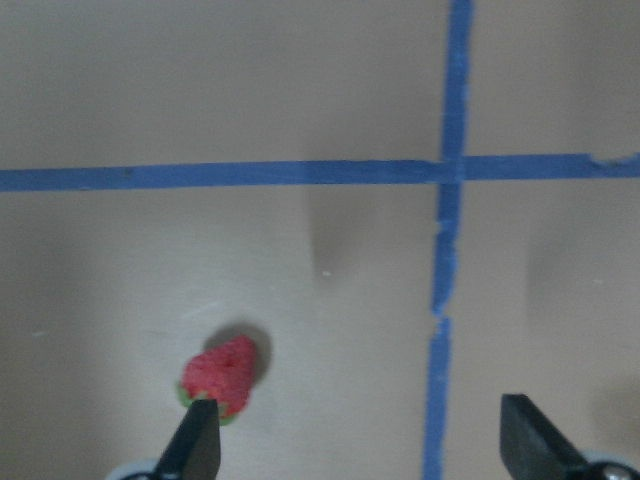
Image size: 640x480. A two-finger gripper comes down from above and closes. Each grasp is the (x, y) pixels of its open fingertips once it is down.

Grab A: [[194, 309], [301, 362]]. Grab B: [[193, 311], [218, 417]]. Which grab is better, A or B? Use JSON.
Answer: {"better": "B", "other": "slips"}

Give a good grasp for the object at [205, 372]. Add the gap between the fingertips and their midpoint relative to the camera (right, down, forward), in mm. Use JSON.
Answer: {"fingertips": [[175, 338], [273, 402]], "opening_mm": 52, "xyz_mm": [-43, 58, 207]}

